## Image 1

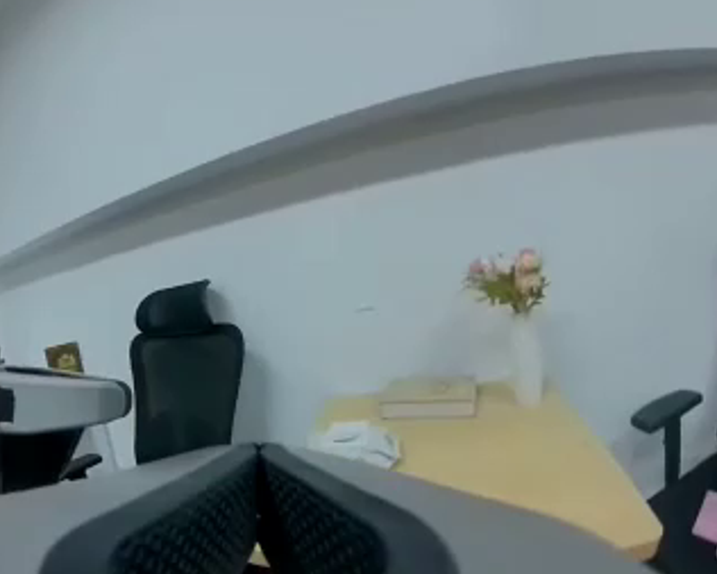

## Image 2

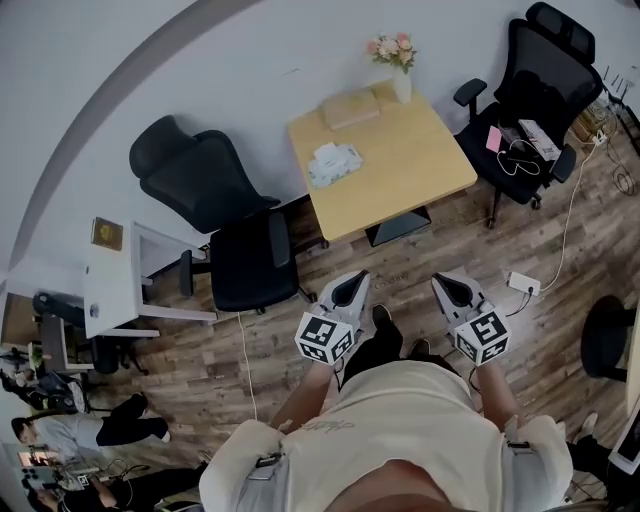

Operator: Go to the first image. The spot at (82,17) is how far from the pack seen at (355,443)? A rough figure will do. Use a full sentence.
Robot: The vector from the pack seen at (355,443) to the spot at (82,17) has a length of 78 inches.
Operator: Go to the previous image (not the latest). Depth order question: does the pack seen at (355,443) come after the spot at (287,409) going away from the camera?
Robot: no
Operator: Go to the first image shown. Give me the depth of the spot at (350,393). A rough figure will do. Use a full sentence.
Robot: Along the camera's viewing axis, the spot at (350,393) is 41 inches out.
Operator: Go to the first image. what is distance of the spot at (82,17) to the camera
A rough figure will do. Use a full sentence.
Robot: The distance between the camera and the spot at (82,17) comes out to 38 inches.
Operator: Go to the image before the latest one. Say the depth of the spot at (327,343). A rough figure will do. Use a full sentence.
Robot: The spot at (327,343) is at a depth of 41 inches.
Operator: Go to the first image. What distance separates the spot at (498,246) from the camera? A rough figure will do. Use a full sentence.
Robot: The range from the camera to the spot at (498,246) is 37 inches.
